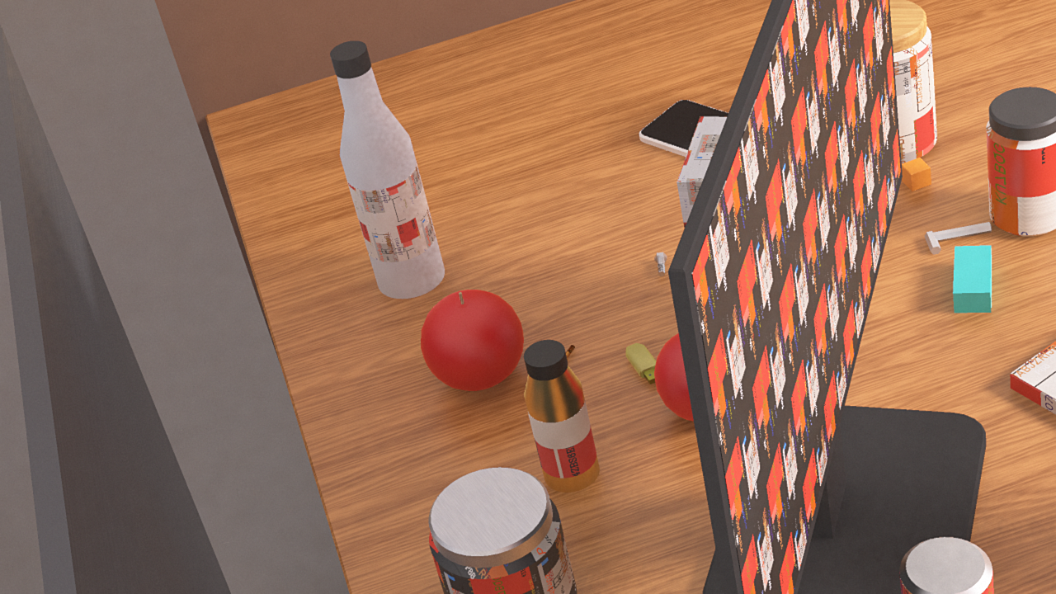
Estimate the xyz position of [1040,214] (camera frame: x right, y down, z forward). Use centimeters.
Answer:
(41.1, -6.6, 150.6)

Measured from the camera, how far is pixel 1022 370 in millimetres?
1385

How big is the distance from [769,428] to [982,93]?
2.500ft

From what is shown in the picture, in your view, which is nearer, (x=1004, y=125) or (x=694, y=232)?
(x=694, y=232)

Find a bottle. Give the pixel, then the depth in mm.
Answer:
[384, 182], 1542 mm

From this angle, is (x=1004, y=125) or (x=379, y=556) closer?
(x=379, y=556)

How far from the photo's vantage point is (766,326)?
1.019m

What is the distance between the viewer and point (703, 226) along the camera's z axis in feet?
2.902

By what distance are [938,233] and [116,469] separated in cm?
71.5

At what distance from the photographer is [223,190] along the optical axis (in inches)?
77.88

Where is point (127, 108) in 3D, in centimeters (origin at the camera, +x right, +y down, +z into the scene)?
(-75.2, -35.4, 352.8)

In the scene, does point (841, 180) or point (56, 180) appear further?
point (56, 180)

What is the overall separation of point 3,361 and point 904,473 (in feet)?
6.455

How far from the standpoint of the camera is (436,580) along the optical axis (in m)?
1.345

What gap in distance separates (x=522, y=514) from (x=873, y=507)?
0.830ft

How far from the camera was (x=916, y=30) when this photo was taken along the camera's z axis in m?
1.562

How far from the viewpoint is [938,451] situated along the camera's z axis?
1.341 metres

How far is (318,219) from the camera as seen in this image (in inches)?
68.30

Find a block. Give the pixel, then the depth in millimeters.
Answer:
(973, 279), 1467 millimeters
